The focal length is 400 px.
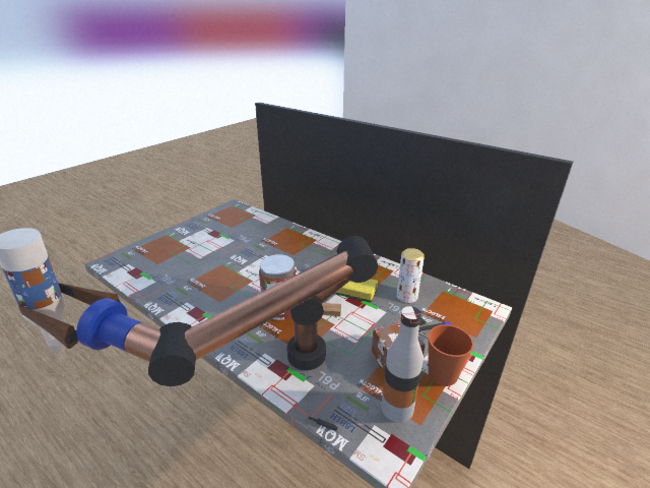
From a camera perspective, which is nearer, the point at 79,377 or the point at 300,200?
the point at 300,200

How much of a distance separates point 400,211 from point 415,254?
13.74 inches

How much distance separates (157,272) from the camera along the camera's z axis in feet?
3.634

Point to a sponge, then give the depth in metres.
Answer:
[360,290], 0.996 metres

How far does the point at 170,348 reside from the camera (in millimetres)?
548

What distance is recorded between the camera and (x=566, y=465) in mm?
1580

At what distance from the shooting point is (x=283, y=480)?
1.529 m

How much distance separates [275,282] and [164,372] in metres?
0.359

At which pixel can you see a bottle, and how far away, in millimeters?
[31, 277], 606 millimeters

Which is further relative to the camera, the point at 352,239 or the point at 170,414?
the point at 170,414

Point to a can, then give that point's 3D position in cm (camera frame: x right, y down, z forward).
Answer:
(409, 275), at (20.2, 7.4, 94.8)

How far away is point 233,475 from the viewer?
5.069ft

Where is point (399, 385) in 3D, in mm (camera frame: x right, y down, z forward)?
(125, 237, 666)

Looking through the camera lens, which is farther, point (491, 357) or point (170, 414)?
point (170, 414)

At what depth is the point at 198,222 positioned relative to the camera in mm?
1364

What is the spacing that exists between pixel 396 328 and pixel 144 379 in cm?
158.7

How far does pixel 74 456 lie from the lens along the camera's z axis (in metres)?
1.607

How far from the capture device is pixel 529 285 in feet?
3.607

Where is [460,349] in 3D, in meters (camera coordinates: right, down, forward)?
(0.269, 0.209, 0.790)

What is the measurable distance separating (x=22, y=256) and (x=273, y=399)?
0.475 metres
